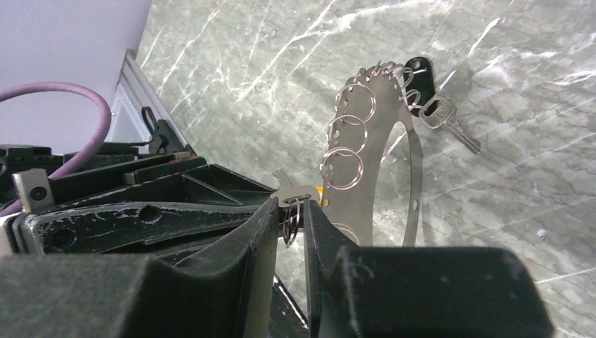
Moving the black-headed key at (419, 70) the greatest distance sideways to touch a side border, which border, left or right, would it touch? Left
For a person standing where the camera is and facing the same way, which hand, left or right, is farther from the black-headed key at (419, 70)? Left
